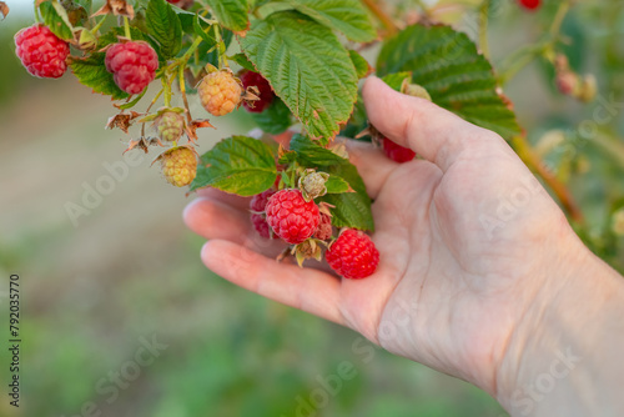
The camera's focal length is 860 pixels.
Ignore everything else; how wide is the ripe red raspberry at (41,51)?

2 centimetres

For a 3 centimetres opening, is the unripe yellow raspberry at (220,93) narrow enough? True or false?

true

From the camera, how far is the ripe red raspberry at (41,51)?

30 centimetres

